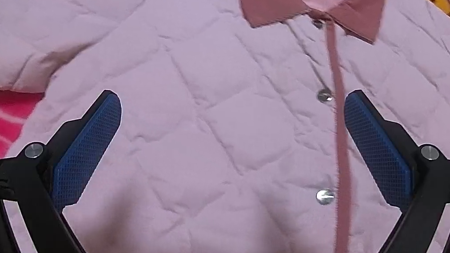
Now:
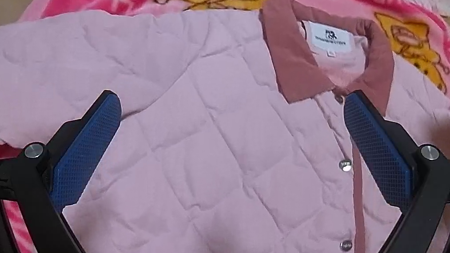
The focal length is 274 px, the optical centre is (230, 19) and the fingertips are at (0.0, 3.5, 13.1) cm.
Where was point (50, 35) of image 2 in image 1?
out of view
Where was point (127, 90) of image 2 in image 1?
[83, 28]
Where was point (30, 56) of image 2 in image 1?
[6, 15]
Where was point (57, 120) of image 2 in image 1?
[19, 58]
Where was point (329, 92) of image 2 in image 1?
[304, 15]
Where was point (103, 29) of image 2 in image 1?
out of view
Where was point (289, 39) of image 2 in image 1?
out of view
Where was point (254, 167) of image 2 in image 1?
[209, 97]
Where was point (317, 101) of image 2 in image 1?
[288, 26]
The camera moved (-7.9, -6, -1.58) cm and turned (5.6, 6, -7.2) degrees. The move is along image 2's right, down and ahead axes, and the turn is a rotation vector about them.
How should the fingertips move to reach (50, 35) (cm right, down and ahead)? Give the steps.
Same point in image 1: out of view, so can't triangulate
Estimated depth ~ 27.0 cm
Right of the camera ~ -20.9 cm
Down from the camera ~ 1.8 cm
Offset = (right, down, depth) - fingertips = (-20.9, 1.8, 27.0) - (0.0, 3.5, 13.1) = (-20.9, -1.7, 13.9) cm
Between the fingers? no
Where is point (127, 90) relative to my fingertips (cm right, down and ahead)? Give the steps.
Same point in image 1: (83, 28)
Lens distortion: too large to triangulate
Estimated depth ~ 25.8 cm
Right of the camera ~ -10.5 cm
Down from the camera ~ 7.2 cm
Offset = (right, down, depth) - fingertips = (-10.5, 7.2, 25.8) - (0.0, 3.5, 13.1) = (-10.5, 3.7, 12.7) cm
Between the fingers? no
